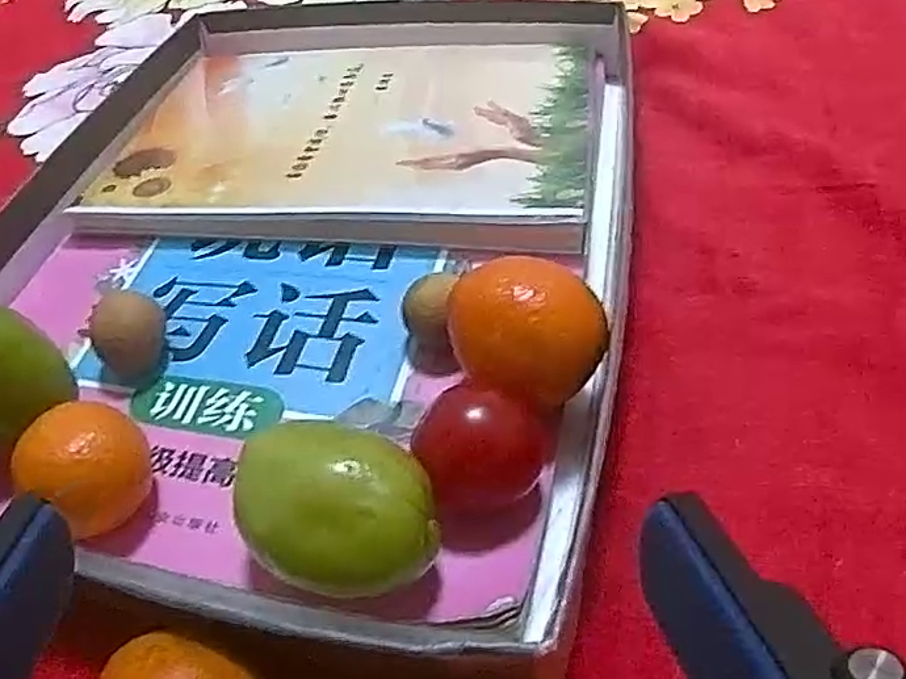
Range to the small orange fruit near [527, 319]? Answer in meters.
About 0.198 m
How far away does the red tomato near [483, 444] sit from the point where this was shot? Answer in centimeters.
About 18.4 cm
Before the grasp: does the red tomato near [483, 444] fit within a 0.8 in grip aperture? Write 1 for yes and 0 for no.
0
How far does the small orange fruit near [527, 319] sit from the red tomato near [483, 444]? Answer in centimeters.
About 3.4 cm
